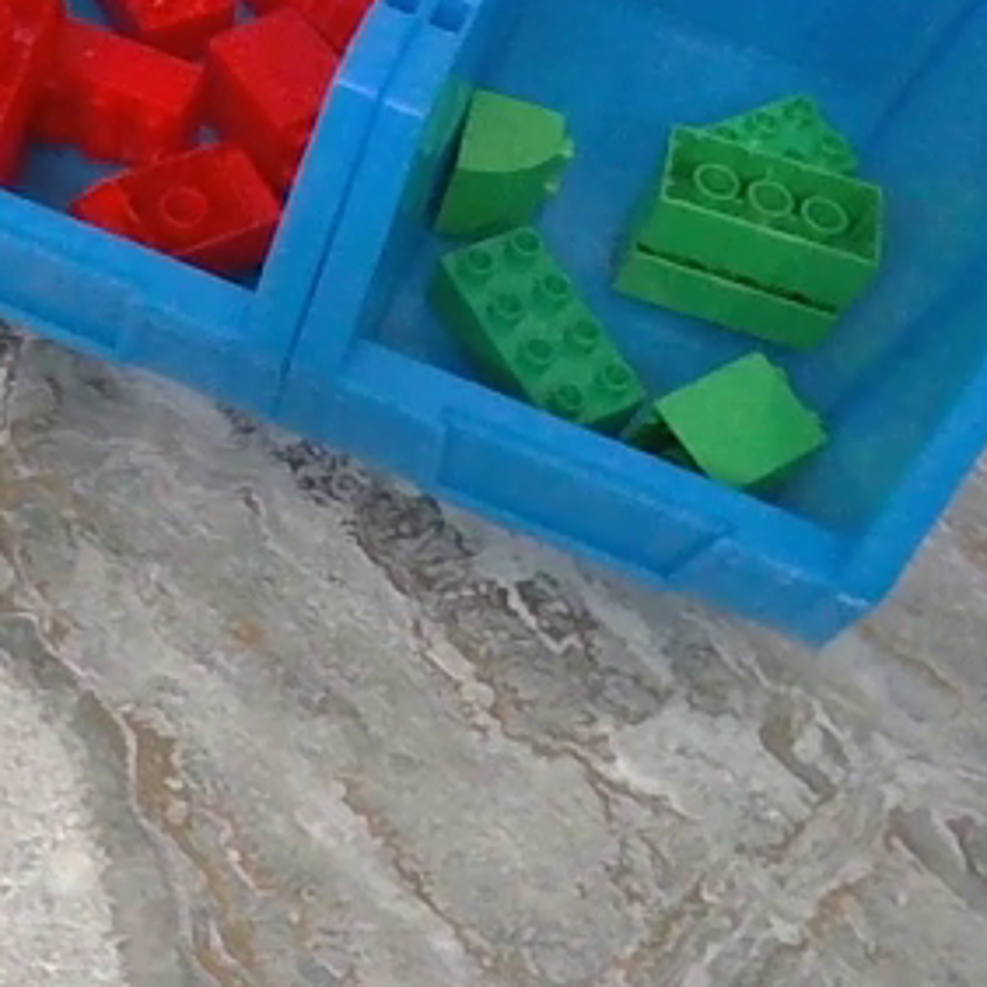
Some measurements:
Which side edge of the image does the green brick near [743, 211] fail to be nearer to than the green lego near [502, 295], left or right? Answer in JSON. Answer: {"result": "left"}
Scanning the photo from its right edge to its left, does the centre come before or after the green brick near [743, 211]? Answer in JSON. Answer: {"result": "after"}
